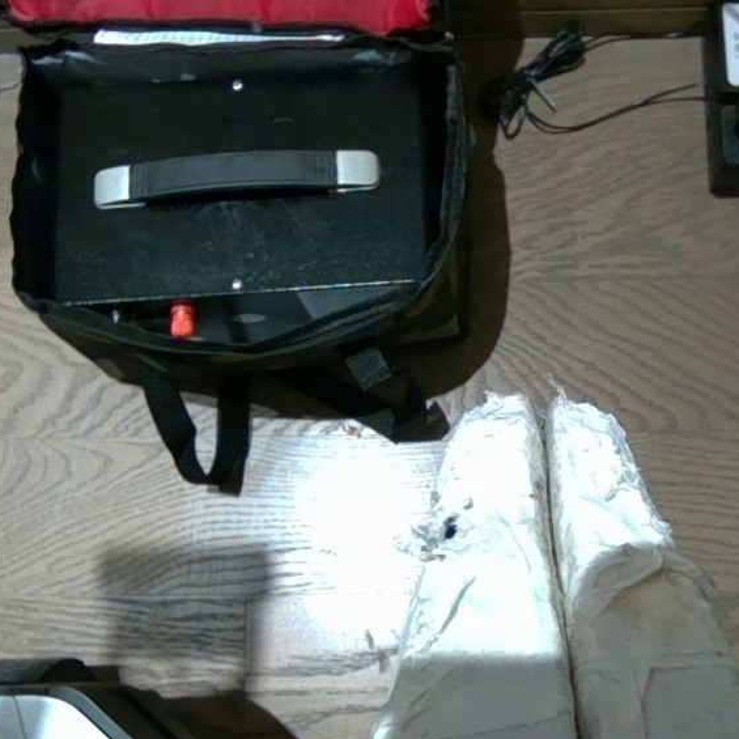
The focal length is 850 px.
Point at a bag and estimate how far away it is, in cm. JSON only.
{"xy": [52, 306], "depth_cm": 56.5}
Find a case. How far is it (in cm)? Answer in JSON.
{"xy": [241, 243], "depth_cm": 58.3}
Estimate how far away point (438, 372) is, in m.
0.72
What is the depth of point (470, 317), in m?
0.73
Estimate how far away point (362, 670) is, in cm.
68.0
